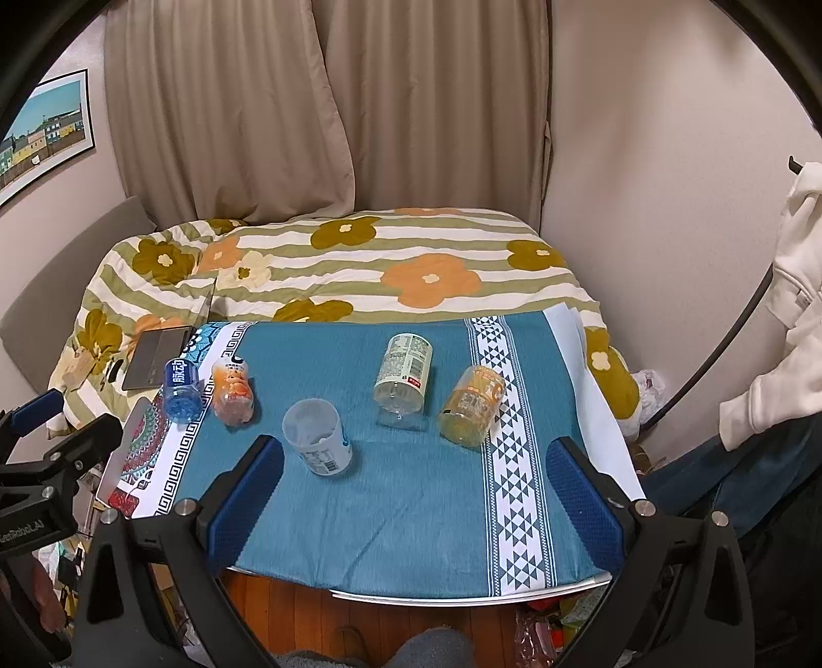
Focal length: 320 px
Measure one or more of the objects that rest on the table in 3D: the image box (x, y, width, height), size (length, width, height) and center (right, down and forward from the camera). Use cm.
clear plastic cup: [282, 398, 70, 78]; [6.6, 6.1, 7.4]; [-10.0, 11.7, 31.9] cm
orange plastic bottle: [212, 356, 42, 70]; [8.3, 5.7, 5.8]; [-24.2, 7.9, 38.0] cm

